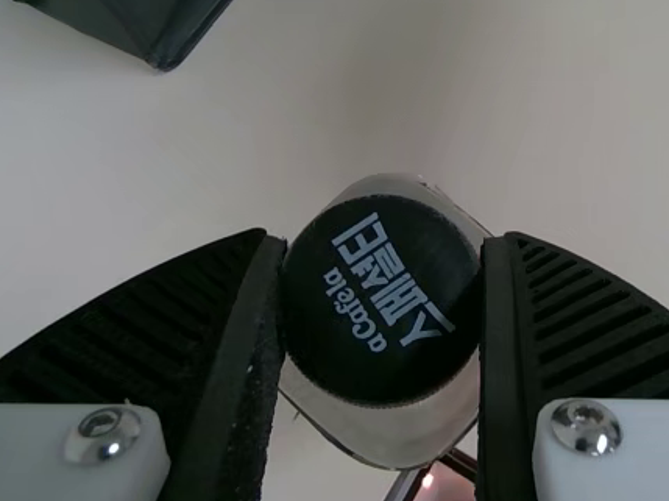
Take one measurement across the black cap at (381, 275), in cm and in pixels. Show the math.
Real size ≈ 3.9 cm
Opposite edges: (381, 195), (381, 405)
Apparent size = 405 - 195 = 210 px
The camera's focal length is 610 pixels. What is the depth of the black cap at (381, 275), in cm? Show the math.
Distance = focal length × real size / apparent size = 610 × 3.9 / 210 = 11.3 cm
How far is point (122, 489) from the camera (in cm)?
6.1
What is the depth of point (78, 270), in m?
0.327
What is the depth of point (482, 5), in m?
0.378
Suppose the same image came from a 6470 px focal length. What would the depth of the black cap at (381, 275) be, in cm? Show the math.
Distance = focal length × real size / apparent size = 6470 × 3.9 / 210 = 120.2 cm
